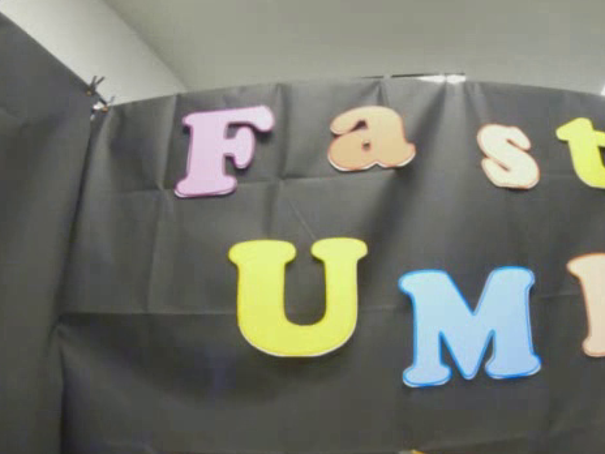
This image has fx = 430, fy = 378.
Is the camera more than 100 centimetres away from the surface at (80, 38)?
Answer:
Yes
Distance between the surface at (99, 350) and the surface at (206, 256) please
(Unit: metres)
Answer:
0.404 metres
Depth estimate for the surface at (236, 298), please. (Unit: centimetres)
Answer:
98.3 centimetres
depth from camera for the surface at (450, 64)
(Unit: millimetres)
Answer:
2611 millimetres
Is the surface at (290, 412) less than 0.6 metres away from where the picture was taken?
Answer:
No
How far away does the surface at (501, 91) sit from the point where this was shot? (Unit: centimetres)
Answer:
120.5 centimetres
